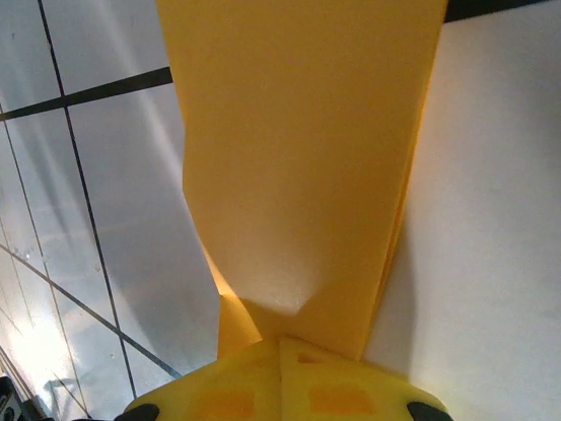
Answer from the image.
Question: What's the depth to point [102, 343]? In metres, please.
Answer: 0.197 m.

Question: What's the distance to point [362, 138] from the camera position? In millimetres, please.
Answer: 65 mm.

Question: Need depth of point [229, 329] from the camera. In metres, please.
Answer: 0.104 m.

